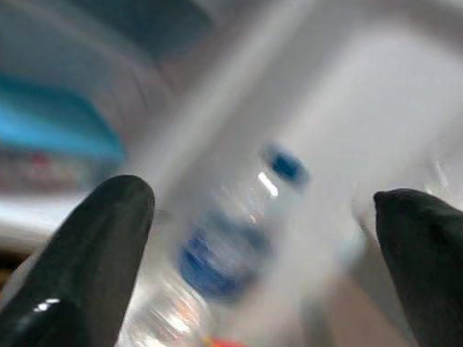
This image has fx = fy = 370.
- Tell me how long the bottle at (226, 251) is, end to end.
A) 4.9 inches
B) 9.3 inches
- A
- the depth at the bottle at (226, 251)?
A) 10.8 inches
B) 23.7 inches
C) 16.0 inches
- A
